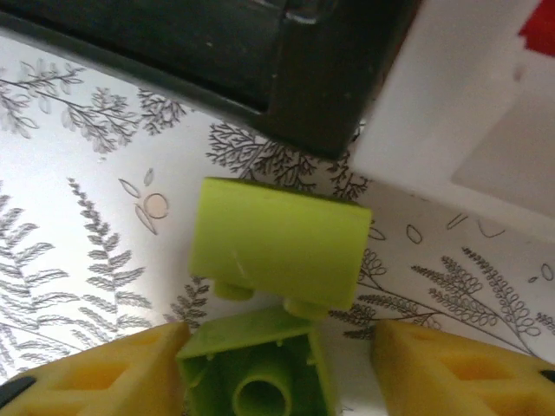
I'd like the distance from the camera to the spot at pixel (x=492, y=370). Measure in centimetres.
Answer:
~6.5 cm
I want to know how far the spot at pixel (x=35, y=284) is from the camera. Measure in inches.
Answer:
~4.1 in
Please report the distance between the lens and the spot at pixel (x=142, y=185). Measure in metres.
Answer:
~0.098 m
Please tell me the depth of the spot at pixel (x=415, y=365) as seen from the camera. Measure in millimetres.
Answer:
~66 mm
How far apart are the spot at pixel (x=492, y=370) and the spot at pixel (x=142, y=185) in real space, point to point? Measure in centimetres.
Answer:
~9.5 cm
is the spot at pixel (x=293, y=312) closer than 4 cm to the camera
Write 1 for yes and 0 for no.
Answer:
0
